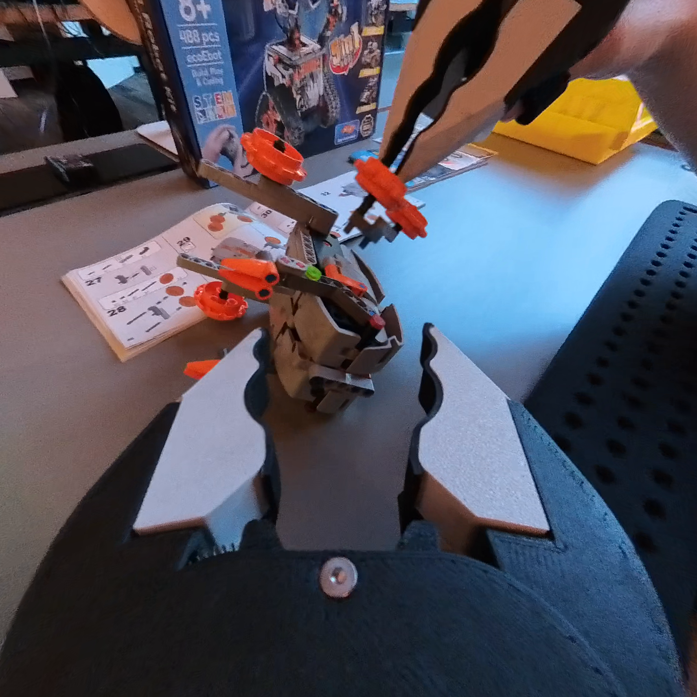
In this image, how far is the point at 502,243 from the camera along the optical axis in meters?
0.36

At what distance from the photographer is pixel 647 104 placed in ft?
0.75

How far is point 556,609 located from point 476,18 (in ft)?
0.76

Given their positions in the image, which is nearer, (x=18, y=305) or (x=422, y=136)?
(x=422, y=136)

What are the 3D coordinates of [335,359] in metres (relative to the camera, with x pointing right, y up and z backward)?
(-0.007, -0.006, -0.163)

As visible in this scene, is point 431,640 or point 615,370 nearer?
point 431,640

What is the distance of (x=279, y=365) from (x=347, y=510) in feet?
0.29

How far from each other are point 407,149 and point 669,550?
239mm

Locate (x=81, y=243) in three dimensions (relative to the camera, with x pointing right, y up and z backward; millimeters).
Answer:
(-261, 102, -311)

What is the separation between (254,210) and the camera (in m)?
0.36

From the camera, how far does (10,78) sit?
2889 mm

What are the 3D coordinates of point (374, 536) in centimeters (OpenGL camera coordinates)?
(1.4, -9.8, -16.2)

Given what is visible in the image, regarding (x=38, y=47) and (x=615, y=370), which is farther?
(x=38, y=47)

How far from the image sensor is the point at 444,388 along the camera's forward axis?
0.09 metres

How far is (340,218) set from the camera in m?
0.36

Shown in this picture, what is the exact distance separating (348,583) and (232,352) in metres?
0.08

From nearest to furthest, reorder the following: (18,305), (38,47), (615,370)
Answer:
(615,370) < (18,305) < (38,47)

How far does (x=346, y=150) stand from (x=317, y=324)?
462mm

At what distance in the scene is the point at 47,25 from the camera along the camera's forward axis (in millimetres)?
1092

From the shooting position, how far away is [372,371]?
17.3 cm

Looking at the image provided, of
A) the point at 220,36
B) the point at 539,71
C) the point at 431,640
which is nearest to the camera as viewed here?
the point at 431,640

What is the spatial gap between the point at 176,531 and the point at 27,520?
0.17 metres

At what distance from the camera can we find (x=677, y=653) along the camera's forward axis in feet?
0.41
